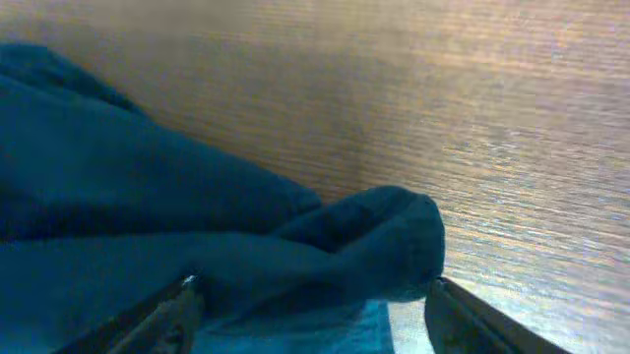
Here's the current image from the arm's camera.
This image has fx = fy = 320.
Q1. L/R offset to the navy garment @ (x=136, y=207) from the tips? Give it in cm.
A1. left: 8.6 cm

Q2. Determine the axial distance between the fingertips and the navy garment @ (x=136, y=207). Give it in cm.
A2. 6.3 cm

